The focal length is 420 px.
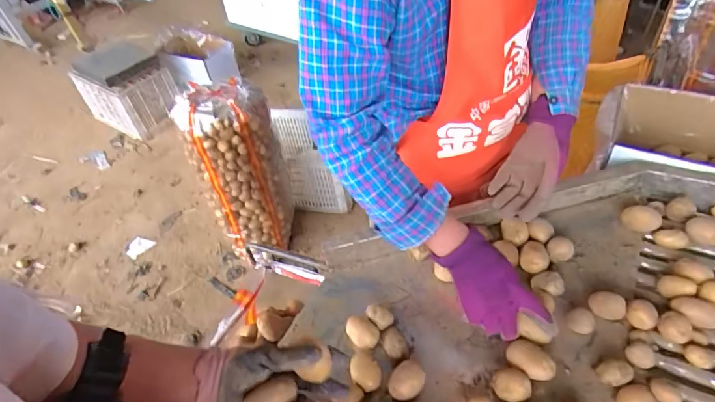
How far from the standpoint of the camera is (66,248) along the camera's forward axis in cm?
186.7

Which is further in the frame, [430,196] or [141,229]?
[141,229]

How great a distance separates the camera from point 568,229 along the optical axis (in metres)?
0.69

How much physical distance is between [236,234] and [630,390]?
135.1 cm

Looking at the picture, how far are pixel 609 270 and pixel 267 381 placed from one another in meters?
0.53

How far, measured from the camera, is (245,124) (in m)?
1.30

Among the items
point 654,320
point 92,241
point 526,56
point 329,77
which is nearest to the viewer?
point 329,77

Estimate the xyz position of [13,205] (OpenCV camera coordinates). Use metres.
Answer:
(-1.870, 0.023, 2.266)

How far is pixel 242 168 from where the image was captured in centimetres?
139.7

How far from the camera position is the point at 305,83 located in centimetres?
50.4

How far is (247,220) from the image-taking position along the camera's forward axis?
1.56m

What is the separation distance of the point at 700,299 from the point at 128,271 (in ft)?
6.13

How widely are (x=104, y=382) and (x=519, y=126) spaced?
0.67 metres

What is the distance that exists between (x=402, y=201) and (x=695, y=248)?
47.4cm

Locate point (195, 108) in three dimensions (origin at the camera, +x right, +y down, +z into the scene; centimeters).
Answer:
(-49.8, -28.2, 127.7)

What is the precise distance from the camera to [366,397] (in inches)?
21.60

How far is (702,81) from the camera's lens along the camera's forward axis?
44.08 inches

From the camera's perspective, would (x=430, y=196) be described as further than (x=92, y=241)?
No

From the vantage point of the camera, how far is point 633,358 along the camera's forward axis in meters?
0.52

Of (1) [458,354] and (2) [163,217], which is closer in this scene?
(1) [458,354]

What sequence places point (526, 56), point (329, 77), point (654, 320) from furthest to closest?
point (526, 56) > point (654, 320) > point (329, 77)

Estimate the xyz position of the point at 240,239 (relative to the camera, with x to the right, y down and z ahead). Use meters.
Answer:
(-0.449, 0.146, 1.602)

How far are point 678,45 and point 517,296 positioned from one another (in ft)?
5.40
